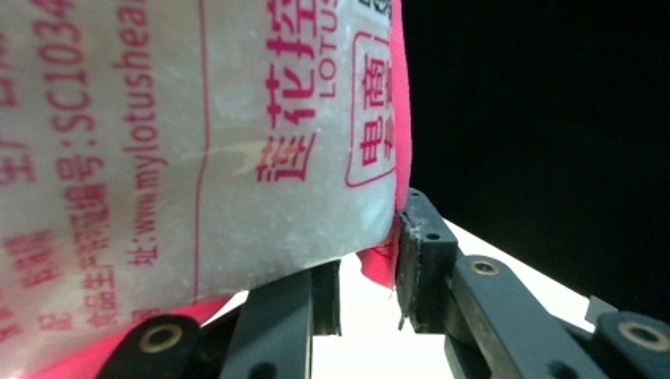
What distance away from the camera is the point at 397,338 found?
0.201 metres

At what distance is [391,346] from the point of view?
195 mm

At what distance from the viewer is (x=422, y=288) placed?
0.077 meters

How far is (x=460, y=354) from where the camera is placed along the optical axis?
0.071 metres

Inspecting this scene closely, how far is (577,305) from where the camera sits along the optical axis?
0.259 metres
